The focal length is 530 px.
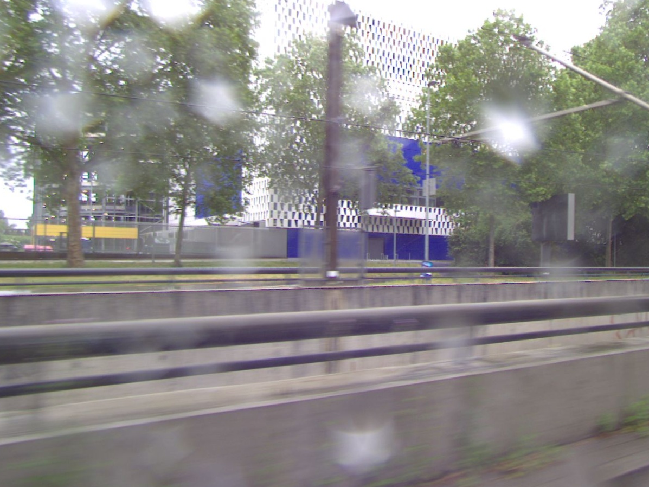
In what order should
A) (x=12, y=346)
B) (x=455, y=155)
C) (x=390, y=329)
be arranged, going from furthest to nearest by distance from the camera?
(x=455, y=155) > (x=390, y=329) > (x=12, y=346)

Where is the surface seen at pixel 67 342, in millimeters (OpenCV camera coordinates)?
(-4293, 1596, 9255)

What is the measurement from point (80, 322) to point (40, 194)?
30.8m

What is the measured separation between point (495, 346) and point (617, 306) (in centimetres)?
584

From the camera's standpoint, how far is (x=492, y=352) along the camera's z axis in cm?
1416

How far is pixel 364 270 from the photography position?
40.8 ft

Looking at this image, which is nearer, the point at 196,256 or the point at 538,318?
the point at 538,318

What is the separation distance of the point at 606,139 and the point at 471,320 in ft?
91.3

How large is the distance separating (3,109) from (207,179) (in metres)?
14.4

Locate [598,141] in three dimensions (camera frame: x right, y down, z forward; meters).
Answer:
(20.16, -7.18, 38.01)

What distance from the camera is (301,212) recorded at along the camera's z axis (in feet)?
181

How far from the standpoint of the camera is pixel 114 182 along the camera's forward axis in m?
43.0

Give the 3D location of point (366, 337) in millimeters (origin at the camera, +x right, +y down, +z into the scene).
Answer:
(963, 2051, 12129)

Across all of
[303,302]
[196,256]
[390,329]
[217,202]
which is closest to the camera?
[303,302]

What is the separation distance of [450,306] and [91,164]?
2448 cm

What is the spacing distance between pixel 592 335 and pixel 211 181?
105 ft

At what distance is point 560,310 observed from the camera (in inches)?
611

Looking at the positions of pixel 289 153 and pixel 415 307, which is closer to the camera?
pixel 415 307

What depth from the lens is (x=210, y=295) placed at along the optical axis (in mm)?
10450

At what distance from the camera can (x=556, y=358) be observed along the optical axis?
1536 centimetres

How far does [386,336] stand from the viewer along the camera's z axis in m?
12.5

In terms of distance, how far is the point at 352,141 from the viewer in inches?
1639

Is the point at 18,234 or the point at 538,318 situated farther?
the point at 18,234
